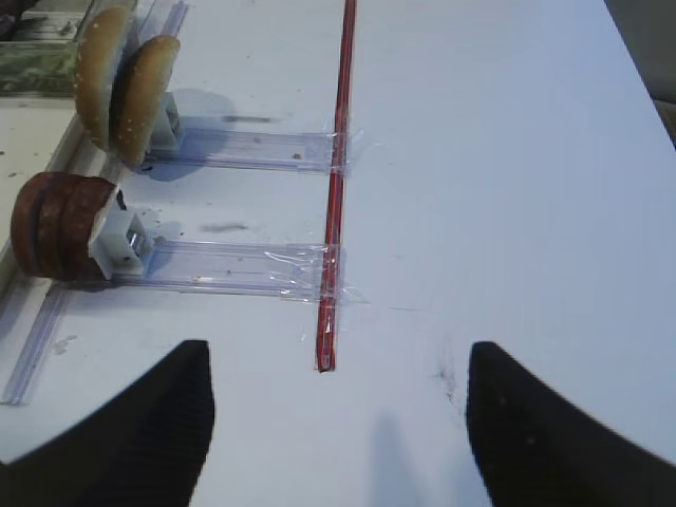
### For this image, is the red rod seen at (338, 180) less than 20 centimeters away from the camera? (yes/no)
no

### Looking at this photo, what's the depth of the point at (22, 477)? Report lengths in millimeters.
67 millimeters or so.

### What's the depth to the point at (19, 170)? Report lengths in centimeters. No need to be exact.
I'd estimate 38 centimeters.

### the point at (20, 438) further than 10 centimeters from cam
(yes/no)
yes

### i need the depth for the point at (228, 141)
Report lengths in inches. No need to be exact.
Depth: 16 inches.

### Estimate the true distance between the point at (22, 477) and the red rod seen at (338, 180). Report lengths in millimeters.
My estimate is 330 millimeters.

